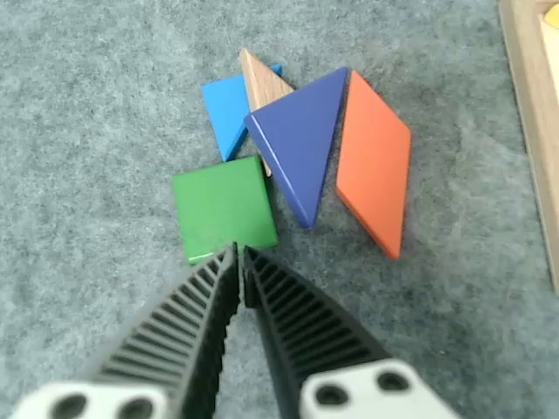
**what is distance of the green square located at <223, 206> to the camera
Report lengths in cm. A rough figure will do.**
Estimated at 14 centimetres.

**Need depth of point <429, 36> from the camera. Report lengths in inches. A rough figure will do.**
Looks like 6 inches.

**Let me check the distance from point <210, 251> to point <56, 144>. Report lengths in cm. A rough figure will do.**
Somewhere around 9 centimetres.

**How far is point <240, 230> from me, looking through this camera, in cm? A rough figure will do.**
I'd say 14 centimetres.

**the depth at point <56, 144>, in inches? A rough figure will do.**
Roughly 7 inches from the viewpoint.

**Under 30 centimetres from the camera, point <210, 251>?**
yes

